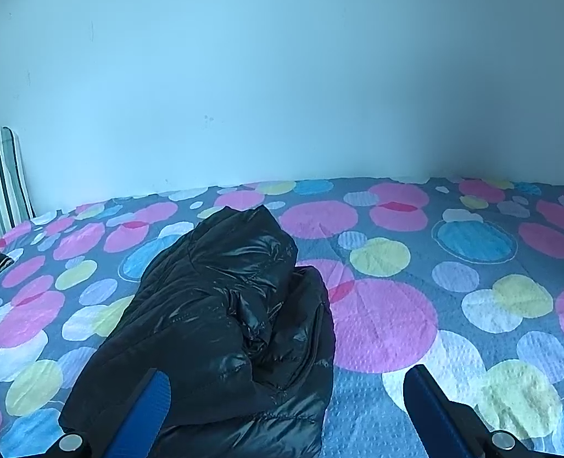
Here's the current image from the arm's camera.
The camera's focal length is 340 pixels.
Q1. i need the depth for the surface at (113, 434)
I need it in millimetres.
A1. 65 mm.

Q2. i need the depth for the surface at (123, 222)
I need it in millimetres.
A2. 785 mm.

Q3. i need the depth for the surface at (189, 1)
I need it in millimetres.
A3. 709 mm.

Q4. i need the depth for the surface at (406, 193)
I need it in millimetres.
A4. 733 mm.

Q5. i need the depth for the surface at (433, 15)
I need it in millimetres.
A5. 650 mm.

Q6. i need the depth for the surface at (21, 190)
I need it in millimetres.
A6. 968 mm.

Q7. The surface at (43, 440): more than 100 mm from the lens or not? Yes or no?
A7. Yes.

